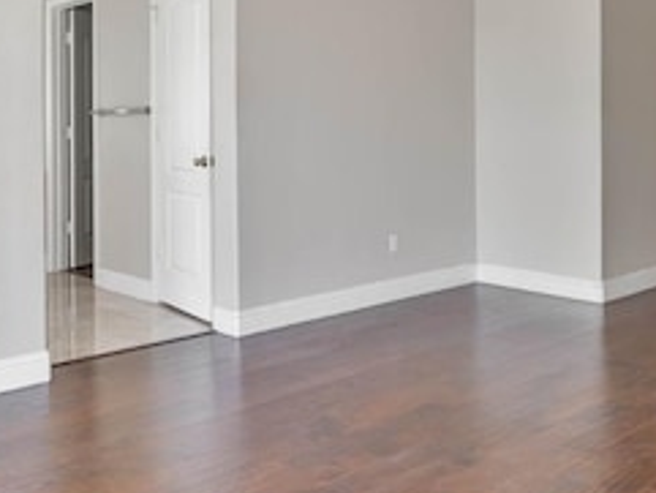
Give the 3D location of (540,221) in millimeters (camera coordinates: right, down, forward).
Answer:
(1426, -180, 5785)

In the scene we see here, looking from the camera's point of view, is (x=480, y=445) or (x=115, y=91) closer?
(x=480, y=445)

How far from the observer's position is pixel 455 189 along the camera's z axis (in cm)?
597

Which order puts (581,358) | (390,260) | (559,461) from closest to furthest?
(559,461) < (581,358) < (390,260)

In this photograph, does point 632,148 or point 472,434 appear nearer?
point 472,434

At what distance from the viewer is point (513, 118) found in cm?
587

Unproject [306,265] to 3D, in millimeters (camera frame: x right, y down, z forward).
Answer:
(-122, 94, 5107)

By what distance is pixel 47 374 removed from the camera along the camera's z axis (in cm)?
404

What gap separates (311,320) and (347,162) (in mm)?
965

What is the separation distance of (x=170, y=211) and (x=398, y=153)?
1.49 metres

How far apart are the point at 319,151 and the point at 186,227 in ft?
3.05

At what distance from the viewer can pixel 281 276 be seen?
499 centimetres

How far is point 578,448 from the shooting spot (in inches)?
125

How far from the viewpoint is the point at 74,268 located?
23.3ft

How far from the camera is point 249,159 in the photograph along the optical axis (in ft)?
15.7

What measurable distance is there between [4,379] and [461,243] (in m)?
3.24

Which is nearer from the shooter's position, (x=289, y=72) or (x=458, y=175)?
(x=289, y=72)

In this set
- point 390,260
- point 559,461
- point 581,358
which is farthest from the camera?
point 390,260

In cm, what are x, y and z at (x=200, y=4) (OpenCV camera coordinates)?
(-73, -141, 490)

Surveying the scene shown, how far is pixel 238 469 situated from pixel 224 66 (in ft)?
7.94

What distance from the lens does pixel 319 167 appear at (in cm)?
511

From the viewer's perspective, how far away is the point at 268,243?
4.92 m

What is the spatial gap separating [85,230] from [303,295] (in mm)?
2810
